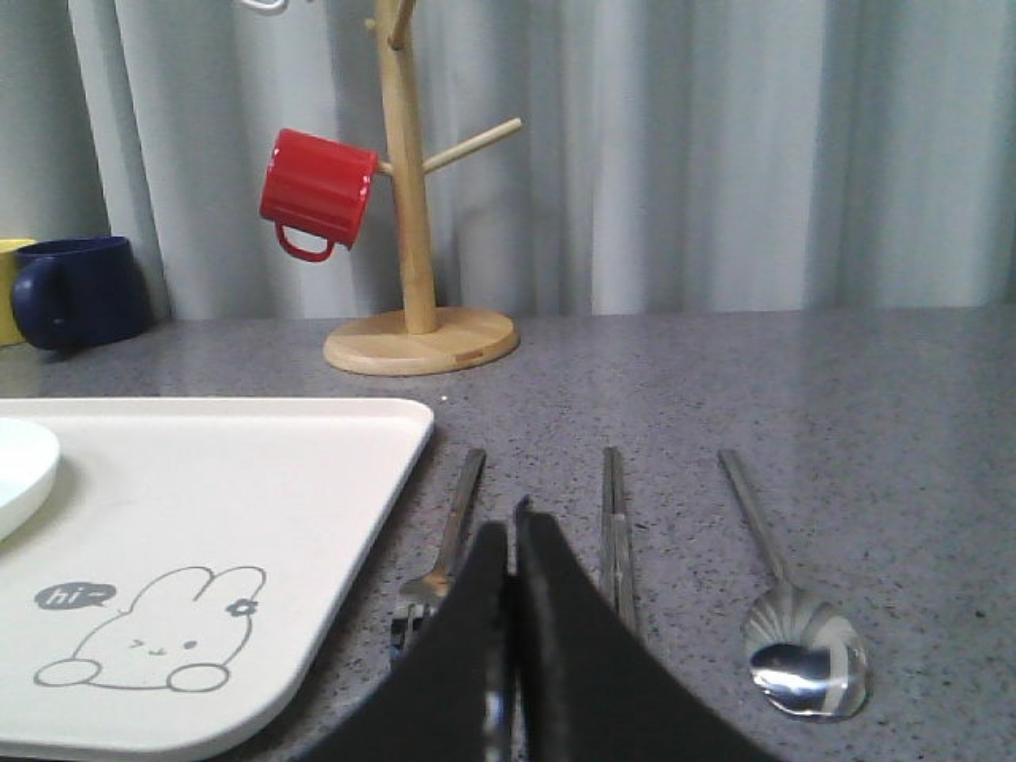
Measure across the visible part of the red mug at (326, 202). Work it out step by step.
True span: about 6.6 cm
Edges: (264, 186), (362, 212)
Apparent span = sqrt((362 - 264)^2 + (212 - 186)^2) = 101 px
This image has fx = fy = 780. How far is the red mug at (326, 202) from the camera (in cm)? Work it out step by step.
Depth = focal length * true span / apparent span = 780 * 6.6 / 101 = 51.0 cm
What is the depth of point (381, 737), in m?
0.065
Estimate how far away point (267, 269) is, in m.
0.716
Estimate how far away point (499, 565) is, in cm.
9.7
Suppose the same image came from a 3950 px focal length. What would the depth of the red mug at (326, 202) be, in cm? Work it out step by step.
Depth = focal length * true span / apparent span = 3950 * 6.6 / 101 = 258.1 cm
